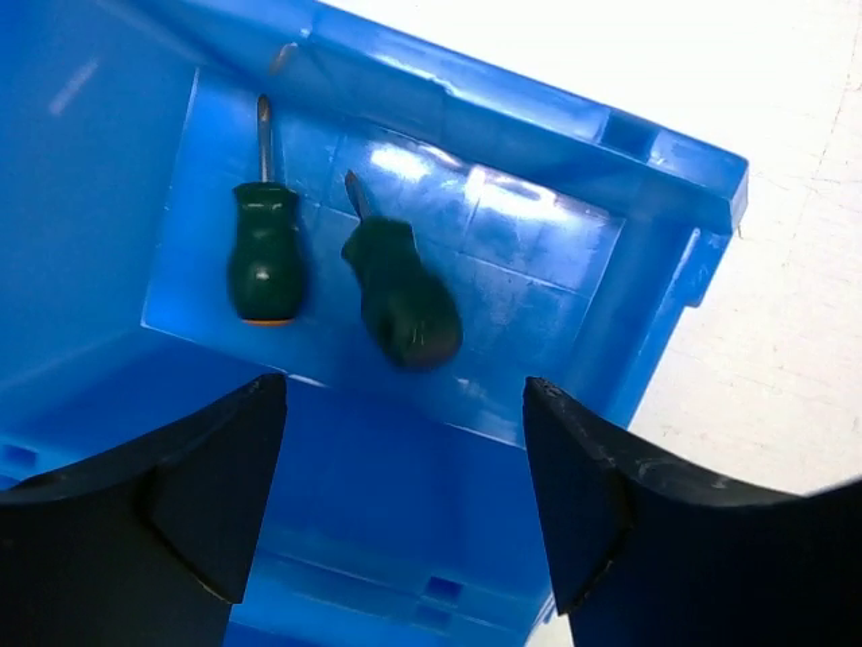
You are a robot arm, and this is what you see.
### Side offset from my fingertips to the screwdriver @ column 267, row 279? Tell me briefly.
That's 6.1 centimeters left.

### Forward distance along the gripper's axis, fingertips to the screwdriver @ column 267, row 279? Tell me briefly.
Roughly 7.8 centimeters.

